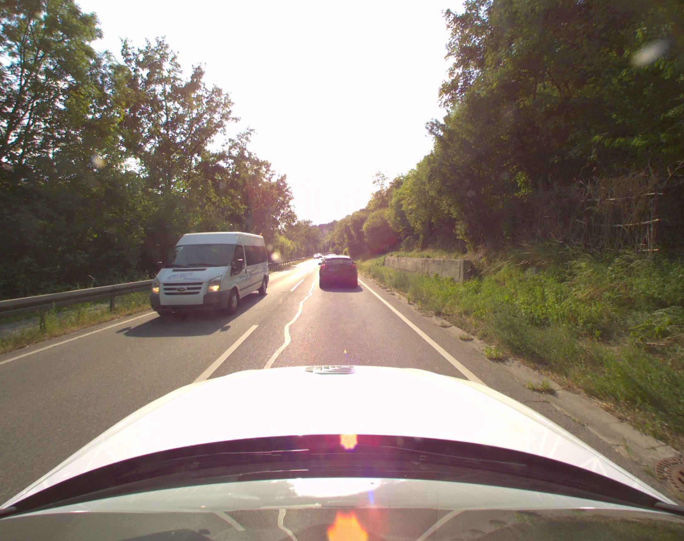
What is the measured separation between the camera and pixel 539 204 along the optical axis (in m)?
8.67

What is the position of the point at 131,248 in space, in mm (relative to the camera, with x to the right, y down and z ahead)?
(-9283, -967, 12722)

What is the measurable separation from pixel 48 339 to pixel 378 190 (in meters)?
45.3

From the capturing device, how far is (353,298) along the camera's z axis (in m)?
10.2

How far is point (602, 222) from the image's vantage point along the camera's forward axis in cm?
639

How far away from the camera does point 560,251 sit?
7.14 metres

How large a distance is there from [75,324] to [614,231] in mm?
11177

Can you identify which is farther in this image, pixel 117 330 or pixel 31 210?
pixel 31 210

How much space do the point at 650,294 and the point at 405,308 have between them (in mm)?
4581

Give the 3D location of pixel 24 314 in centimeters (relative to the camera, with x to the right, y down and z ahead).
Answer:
(-609, 82, 550)

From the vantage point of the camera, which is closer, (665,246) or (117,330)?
(117,330)

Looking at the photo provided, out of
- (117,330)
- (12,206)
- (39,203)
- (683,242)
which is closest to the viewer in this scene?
(117,330)

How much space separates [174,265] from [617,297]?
21.0 metres

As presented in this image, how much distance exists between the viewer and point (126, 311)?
319 inches

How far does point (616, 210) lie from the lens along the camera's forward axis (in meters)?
5.77

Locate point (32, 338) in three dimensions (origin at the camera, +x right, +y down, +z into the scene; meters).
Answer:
(-5.77, 1.24, 5.39)

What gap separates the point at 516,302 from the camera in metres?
6.83

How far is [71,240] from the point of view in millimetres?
10119

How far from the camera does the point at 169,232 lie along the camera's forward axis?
16732 mm

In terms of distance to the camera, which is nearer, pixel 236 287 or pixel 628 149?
pixel 628 149

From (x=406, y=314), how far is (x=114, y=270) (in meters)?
12.1

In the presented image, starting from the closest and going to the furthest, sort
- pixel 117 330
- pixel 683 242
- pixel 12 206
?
pixel 117 330, pixel 683 242, pixel 12 206

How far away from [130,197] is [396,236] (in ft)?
89.4
